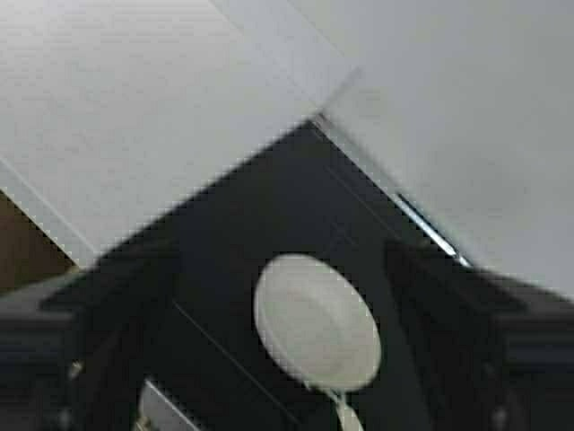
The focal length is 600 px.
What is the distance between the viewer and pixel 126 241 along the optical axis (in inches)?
21.32

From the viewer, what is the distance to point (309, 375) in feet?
1.877
